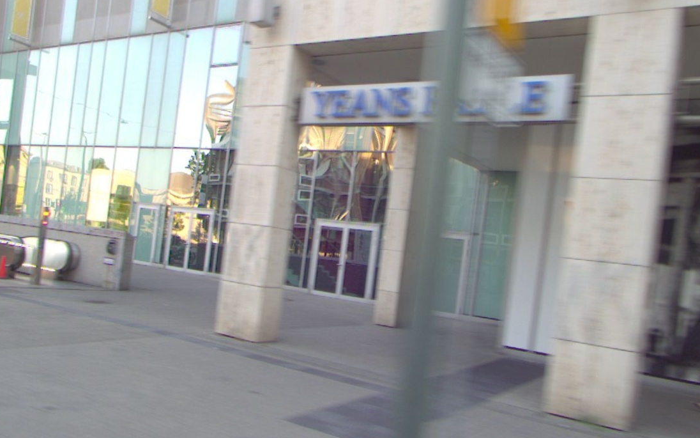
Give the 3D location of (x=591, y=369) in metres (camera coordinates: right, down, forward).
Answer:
(2.56, 1.54, 6.69)

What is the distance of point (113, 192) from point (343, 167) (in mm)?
23624

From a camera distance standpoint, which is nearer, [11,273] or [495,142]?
[495,142]

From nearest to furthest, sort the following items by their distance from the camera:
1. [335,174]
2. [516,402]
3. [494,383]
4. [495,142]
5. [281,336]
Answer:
[495,142] < [516,402] < [494,383] < [281,336] < [335,174]

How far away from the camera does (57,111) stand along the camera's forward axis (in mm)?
29201

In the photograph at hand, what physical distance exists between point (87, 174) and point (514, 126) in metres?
27.2

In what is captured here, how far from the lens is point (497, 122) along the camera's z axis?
317 centimetres

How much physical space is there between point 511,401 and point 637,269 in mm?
1988

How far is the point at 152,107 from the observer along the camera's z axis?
2569 cm

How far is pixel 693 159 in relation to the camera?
941 cm

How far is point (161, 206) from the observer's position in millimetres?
24840

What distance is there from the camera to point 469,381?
809 cm

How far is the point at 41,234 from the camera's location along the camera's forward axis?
17121 millimetres

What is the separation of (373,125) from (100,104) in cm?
2222

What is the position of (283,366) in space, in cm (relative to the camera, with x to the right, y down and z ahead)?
(-84, 178, 779)

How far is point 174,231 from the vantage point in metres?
24.7

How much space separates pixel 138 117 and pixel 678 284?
72.7 ft

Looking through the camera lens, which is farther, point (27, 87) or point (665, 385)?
point (27, 87)

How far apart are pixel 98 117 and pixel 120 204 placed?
1422 inches

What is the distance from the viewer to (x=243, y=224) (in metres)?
9.46

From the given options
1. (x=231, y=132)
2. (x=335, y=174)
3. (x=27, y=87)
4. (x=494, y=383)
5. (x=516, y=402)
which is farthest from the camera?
(x=335, y=174)

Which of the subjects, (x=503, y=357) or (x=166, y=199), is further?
(x=166, y=199)

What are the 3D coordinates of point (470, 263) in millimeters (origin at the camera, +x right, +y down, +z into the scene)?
(585, 209, 3096)
